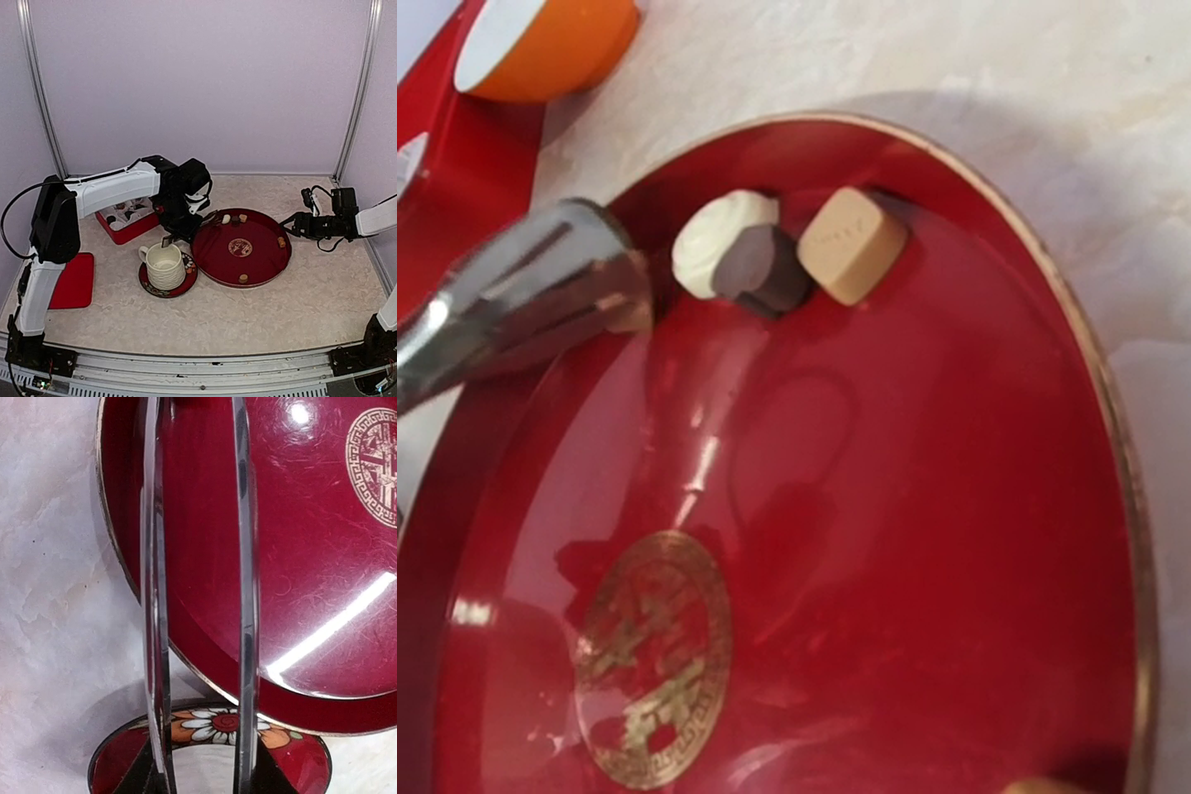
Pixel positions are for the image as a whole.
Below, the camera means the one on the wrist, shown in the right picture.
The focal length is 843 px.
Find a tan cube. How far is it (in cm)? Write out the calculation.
Position in the image: (852, 245)
Endpoints: (818, 284), (882, 207)
Span in pixels = √((882 − 818)² + (284 − 207)²) = 100 px
True span ≈ 2.5 cm
Depth = focal length × true span / span in pixels = 843 × 2.5 / 100 = 21.1 cm
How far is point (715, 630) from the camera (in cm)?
20.4
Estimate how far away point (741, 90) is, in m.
0.300
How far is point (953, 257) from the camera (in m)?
0.196
